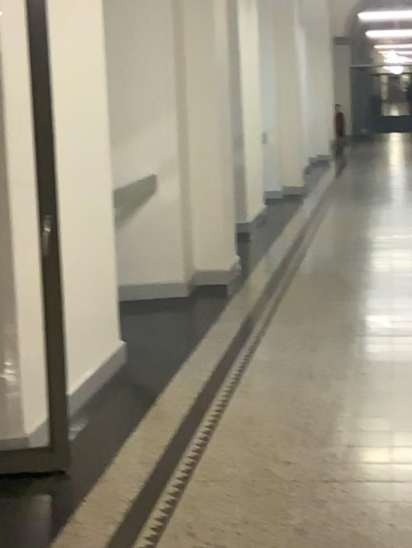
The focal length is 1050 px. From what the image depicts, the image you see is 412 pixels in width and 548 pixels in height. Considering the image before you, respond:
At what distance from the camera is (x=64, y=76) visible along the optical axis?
16.4ft

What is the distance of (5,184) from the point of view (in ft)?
14.6

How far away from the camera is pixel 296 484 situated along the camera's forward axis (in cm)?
417

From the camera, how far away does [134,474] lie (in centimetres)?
429
